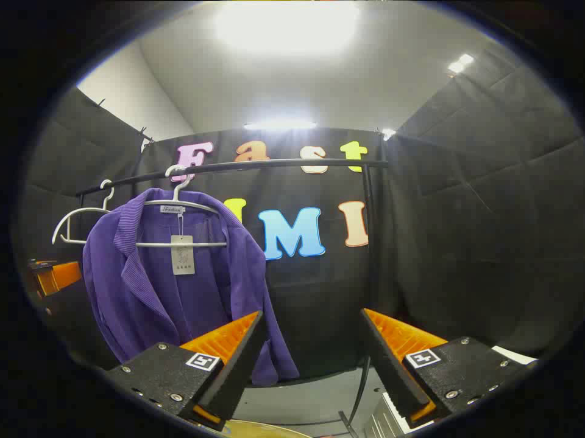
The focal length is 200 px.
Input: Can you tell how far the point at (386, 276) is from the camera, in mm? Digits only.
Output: 1039
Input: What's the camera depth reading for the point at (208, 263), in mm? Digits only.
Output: 393
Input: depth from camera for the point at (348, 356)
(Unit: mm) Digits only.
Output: 997
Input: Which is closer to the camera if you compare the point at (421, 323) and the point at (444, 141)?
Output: point at (444, 141)
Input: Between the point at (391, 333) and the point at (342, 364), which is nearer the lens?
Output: point at (391, 333)
